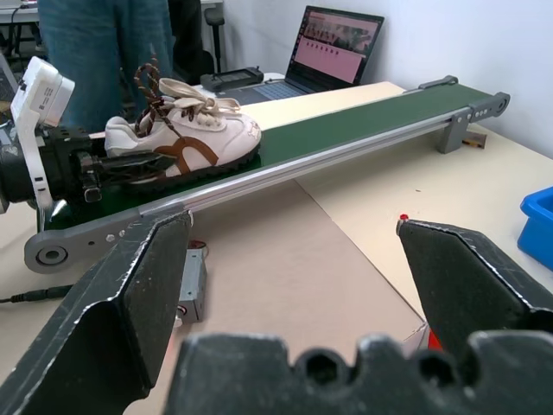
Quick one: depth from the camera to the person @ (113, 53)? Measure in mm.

Estimated at 852 mm.

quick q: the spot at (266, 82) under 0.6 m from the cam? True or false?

False

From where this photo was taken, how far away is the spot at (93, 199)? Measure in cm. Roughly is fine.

29 cm from the camera.

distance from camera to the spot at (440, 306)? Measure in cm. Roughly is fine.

Somewhere near 8 cm.

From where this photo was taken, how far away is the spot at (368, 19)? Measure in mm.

The spot at (368, 19) sits about 788 mm away.

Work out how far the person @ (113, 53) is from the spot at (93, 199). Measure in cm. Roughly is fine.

About 72 cm, straight-line.

